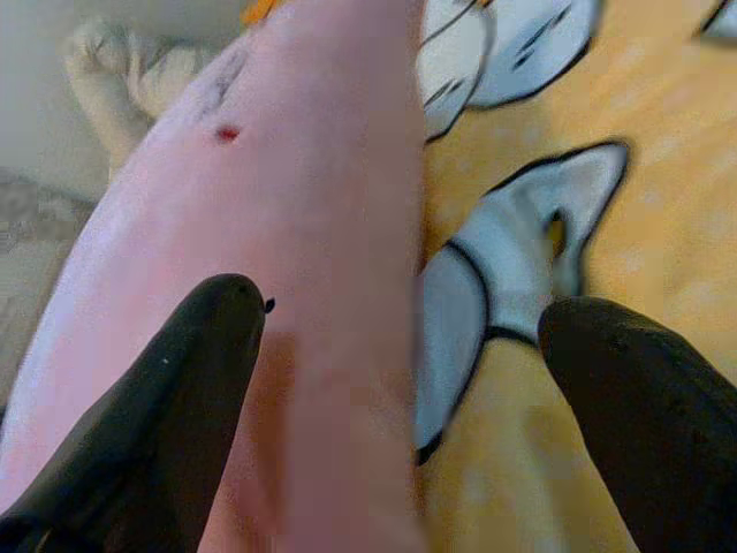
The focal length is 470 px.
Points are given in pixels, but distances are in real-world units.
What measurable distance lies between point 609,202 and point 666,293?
0.048 metres

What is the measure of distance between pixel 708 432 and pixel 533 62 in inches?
10.44

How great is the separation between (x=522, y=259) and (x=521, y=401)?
0.062 meters

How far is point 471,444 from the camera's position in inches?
5.85

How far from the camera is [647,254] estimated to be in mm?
171

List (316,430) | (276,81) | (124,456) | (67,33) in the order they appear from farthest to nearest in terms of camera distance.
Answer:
1. (67,33)
2. (276,81)
3. (316,430)
4. (124,456)

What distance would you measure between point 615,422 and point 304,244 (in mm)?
104

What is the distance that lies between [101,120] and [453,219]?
1070 millimetres

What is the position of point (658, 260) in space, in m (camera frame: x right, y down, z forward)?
(0.104, -0.005, 0.167)

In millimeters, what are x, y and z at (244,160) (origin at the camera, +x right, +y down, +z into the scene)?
(-43, -41, 167)

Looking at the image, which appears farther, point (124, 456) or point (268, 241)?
point (268, 241)

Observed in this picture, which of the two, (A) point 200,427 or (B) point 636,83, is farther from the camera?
(B) point 636,83

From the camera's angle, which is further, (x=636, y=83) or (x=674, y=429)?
(x=636, y=83)

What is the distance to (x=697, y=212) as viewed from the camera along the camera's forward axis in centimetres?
16.5

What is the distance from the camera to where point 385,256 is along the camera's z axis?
0.613 feet

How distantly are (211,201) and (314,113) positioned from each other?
5.8 cm

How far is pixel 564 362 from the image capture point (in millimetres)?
98

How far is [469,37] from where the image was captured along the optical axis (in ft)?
1.153

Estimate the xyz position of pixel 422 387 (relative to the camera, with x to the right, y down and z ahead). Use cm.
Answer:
(2.1, 4.1, 17.2)

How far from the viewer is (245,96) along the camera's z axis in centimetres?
18.7

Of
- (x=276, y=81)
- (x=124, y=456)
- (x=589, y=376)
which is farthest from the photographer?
(x=276, y=81)

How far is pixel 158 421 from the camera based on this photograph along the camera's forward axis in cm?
6.1

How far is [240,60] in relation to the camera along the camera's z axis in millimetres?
204
